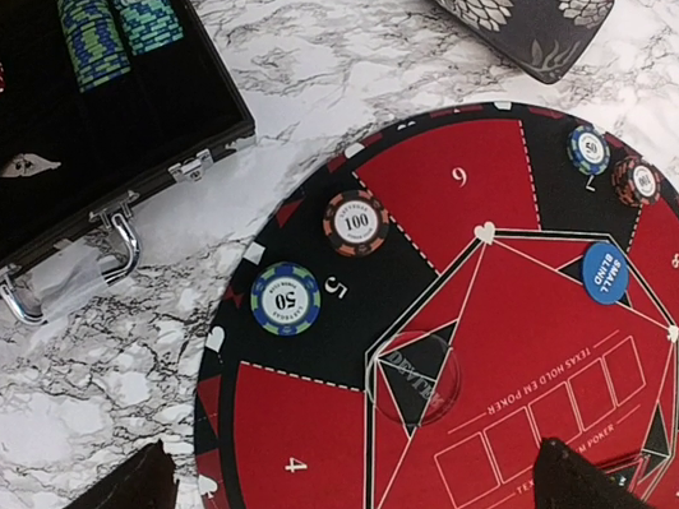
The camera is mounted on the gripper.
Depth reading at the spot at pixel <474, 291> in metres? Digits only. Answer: 0.276
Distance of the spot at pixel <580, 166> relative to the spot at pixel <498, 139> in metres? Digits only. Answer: 0.072
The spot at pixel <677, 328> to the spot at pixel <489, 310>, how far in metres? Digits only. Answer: 0.195
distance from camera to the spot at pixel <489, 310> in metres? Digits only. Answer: 0.275
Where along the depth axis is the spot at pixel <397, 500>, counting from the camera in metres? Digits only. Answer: 0.247
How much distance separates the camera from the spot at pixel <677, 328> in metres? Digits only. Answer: 0.291
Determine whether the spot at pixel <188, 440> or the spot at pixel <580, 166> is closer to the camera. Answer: spot at pixel <188, 440>
